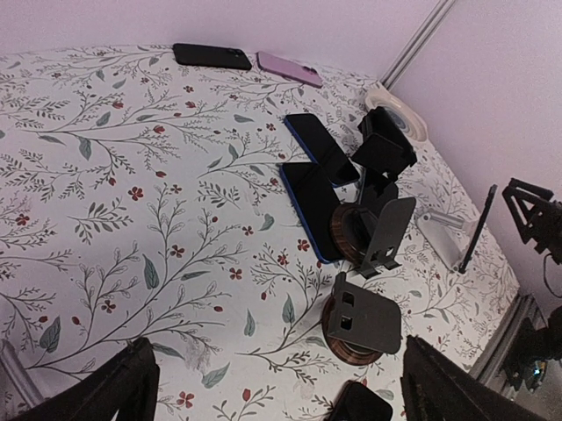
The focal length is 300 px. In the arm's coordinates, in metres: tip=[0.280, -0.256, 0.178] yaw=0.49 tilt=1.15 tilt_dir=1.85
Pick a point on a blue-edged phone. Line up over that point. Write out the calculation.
Blue-edged phone: pixel (314, 199)
Going straight down, the gripper lands at: (194, 380)
Gap right in the image ≈ 0.123 m
Gap up in the image ≈ 0.227 m
Image right, in the arm's axes = (cos(yaw), sin(yaw)) = (cos(0.49), sin(0.49)) = (0.882, 0.471)
Image up, in the arm's axes = (-sin(yaw), cos(yaw)) = (-0.471, 0.882)
Move = gap right × image right + gap up × image up = 0.123 × (0.882, 0.471) + 0.227 × (-0.471, 0.882) = (0.002, 0.258) m
Target = tip + move = (0.280, -0.256) + (0.002, 0.258) = (0.282, 0.002) m
Distance to move = √(0.002² + 0.258²) = 0.258 m
Lined up before moving (within 0.02 m)? 0.258 ≥ 0.02, so no
